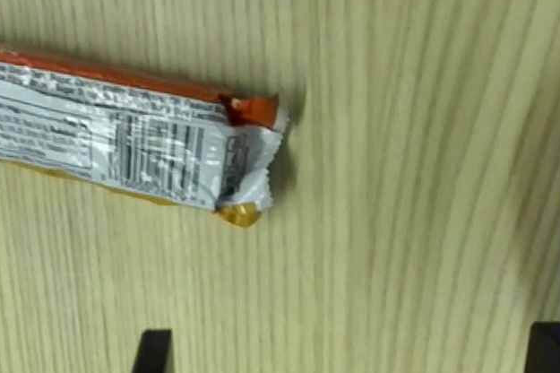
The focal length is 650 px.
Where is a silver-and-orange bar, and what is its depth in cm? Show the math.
Pixel: (114, 129)
Endpoints: (94, 182), (118, 67)
Size in pixels = √((118 - 94)² + (182 - 67)²) = 117 px
Actual size ≈ 3.8 cm
Distance from the camera = focal length × actual size / size in pixels = 650 × 3.8 / 117 = 21.1 cm
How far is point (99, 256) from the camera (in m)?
0.259
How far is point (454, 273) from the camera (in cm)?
22.4
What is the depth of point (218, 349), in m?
0.259
